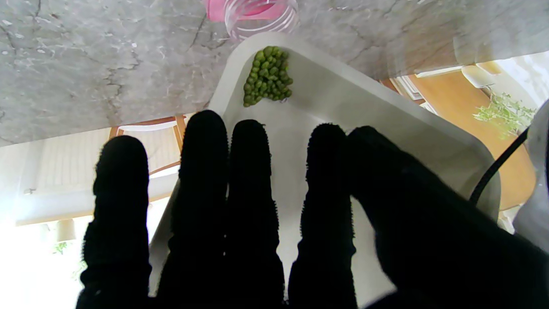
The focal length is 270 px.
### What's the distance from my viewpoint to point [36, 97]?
Approx. 39.1 cm

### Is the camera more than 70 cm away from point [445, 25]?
Nope

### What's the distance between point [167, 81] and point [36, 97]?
Approx. 19.8 cm

